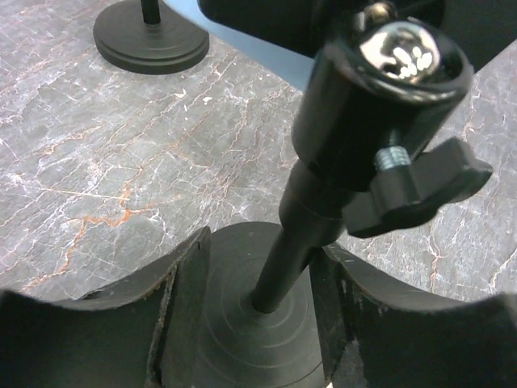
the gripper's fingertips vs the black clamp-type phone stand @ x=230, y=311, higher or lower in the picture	higher
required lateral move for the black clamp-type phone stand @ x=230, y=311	left
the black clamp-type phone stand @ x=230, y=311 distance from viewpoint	17 cm
